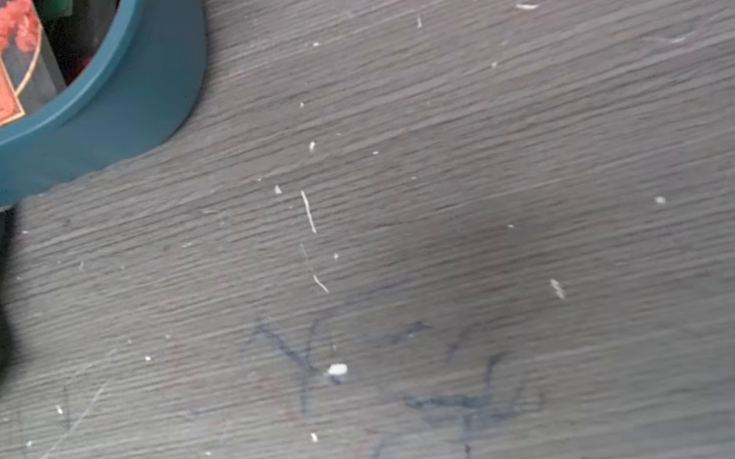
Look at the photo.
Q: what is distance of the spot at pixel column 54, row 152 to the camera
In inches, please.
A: ~7.3 in
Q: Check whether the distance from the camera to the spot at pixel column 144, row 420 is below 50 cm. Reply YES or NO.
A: YES
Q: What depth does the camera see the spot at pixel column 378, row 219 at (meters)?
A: ~0.194 m
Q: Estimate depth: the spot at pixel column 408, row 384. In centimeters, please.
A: ~18.4 cm
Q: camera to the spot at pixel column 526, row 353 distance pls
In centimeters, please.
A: ~17.5 cm
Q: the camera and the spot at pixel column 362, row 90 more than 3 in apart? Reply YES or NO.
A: YES
